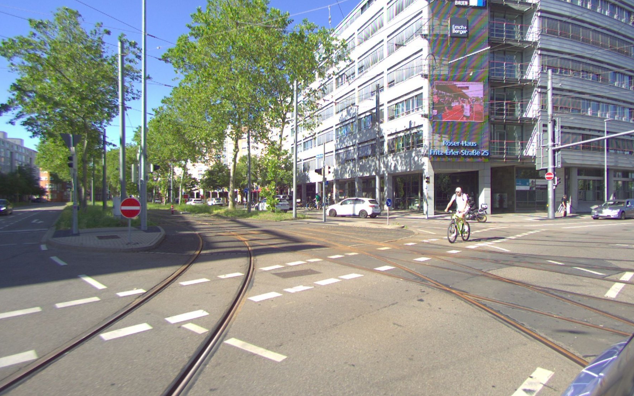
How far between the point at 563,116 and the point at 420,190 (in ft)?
44.8

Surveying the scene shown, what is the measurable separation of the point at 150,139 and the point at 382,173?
38.2 metres

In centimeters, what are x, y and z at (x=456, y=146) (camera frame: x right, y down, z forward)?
(1203, -430, 3061)

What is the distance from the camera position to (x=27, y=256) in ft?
29.6

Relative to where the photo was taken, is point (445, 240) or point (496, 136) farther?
point (496, 136)

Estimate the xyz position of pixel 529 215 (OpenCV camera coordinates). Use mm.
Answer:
(17554, 1371, 29473)

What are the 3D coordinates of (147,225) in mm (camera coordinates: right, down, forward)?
(-8898, 1390, 18376)

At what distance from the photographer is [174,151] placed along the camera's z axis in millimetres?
49672

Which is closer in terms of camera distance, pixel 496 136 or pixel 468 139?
pixel 468 139

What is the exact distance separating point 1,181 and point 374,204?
73919 mm

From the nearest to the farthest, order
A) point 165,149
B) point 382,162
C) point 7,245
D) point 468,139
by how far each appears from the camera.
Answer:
point 7,245 → point 468,139 → point 382,162 → point 165,149

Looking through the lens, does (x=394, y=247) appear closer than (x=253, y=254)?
No

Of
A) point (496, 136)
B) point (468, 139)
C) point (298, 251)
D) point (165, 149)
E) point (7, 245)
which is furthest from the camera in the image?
point (165, 149)

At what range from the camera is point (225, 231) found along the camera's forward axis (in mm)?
15586

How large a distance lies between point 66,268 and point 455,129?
3056 cm

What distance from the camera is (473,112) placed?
97.1 feet

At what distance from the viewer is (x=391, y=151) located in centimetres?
3602

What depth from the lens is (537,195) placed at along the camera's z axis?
33904 mm

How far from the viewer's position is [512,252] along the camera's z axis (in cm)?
969

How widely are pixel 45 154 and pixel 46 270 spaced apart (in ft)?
158

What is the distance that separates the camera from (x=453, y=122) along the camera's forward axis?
30.7 meters

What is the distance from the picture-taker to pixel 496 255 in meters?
9.23

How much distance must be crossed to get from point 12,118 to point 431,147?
115 ft
